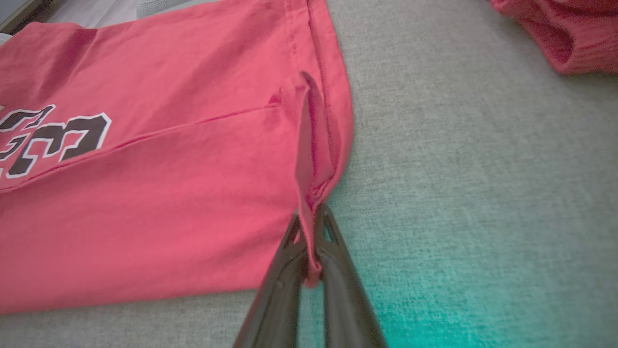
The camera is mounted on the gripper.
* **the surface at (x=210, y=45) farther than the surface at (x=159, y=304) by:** 6.1cm
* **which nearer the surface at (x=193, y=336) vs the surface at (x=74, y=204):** the surface at (x=193, y=336)
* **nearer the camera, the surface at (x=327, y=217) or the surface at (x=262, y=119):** the surface at (x=327, y=217)
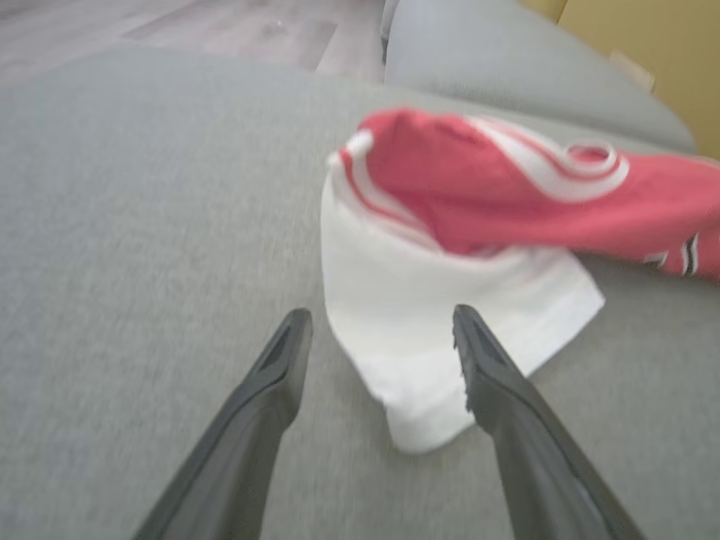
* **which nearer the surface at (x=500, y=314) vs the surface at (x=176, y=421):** the surface at (x=176, y=421)
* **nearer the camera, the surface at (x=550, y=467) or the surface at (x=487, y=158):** the surface at (x=550, y=467)
